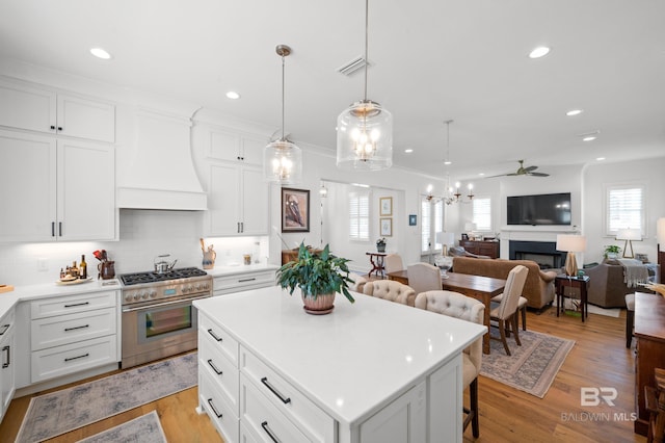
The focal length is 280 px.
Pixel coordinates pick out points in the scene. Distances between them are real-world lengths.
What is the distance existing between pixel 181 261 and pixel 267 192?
4.94 ft

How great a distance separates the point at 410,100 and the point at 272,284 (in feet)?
10.1

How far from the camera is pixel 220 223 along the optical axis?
3838 mm

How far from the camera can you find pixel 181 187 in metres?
3.42

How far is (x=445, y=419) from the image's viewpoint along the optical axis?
1380 millimetres

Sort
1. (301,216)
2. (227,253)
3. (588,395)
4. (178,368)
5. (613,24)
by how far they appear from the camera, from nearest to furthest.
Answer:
(613,24) → (588,395) → (178,368) → (227,253) → (301,216)

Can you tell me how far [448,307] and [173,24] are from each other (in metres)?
2.91

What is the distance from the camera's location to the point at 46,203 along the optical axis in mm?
2727

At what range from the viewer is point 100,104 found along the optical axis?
3006 millimetres

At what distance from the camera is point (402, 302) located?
2293 millimetres

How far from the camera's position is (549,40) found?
2.21 m

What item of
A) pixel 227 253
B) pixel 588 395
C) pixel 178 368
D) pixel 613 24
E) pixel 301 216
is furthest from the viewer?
pixel 301 216

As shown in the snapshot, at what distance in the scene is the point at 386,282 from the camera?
2.49 metres

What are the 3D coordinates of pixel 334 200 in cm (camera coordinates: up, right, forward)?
(71, 5, 948)

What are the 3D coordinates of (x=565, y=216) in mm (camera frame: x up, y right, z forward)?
(122, 6086, 7406)

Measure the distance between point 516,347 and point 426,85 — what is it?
3.26 metres

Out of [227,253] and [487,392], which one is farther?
[227,253]

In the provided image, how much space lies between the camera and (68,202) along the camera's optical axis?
2834mm

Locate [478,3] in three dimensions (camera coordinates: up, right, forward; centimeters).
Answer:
(141, 95, 184)

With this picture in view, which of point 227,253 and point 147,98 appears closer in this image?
point 147,98

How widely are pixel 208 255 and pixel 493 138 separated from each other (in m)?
5.00

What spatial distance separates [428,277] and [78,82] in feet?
14.4
